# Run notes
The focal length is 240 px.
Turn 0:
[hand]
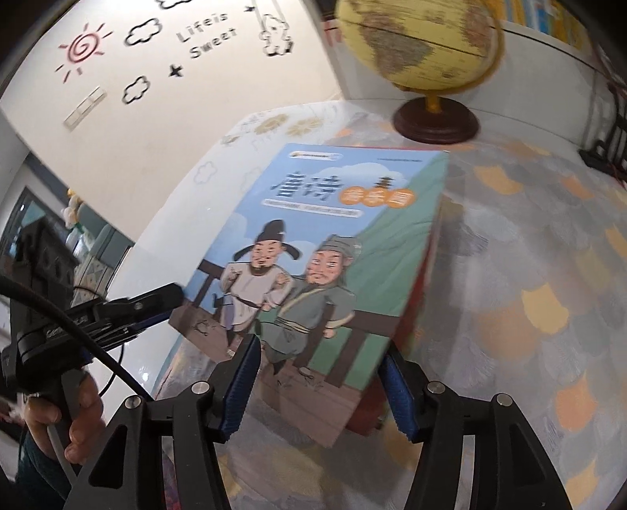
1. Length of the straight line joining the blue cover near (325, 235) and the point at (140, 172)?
In the real scene, the blue cover near (325, 235) and the point at (140, 172) are separated by 132 centimetres, point to point.
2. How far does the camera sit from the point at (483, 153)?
As far as I can tell, the point at (483, 153) is 23 centimetres from the camera.
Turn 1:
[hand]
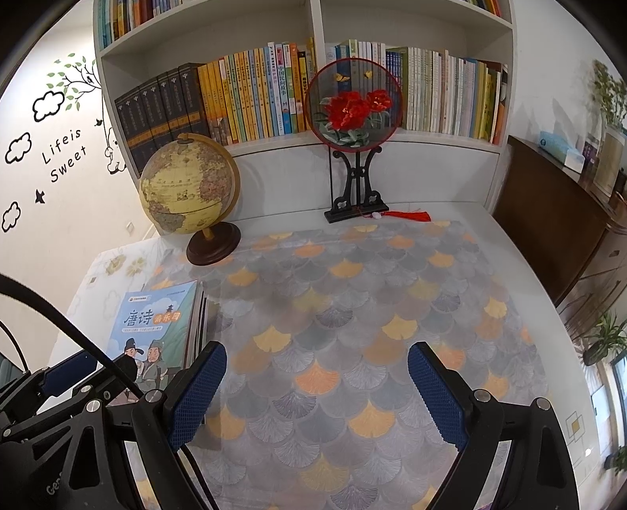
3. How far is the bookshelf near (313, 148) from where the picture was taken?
The z-distance from the camera to the bookshelf near (313, 148) is 50 centimetres.
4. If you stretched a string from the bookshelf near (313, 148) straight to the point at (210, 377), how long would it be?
Going straight from the bookshelf near (313, 148) to the point at (210, 377) covers 51 centimetres.
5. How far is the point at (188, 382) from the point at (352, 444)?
The real-world distance between the point at (188, 382) and the point at (352, 444) is approximately 26 centimetres.
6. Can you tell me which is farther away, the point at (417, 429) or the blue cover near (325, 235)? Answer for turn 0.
Measured from the camera, the farther of the point at (417, 429) and the blue cover near (325, 235) is the blue cover near (325, 235).
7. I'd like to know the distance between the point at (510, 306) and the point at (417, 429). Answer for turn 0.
In the real scene, the point at (510, 306) and the point at (417, 429) are separated by 15 centimetres, point to point.
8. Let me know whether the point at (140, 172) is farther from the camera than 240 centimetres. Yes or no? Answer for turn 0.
No
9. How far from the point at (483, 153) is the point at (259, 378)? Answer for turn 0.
In the real scene, the point at (259, 378) and the point at (483, 153) are separated by 34 centimetres, point to point.
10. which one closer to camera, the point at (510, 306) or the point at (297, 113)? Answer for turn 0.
Of the point at (510, 306) and the point at (297, 113), the camera is closer to the point at (510, 306).
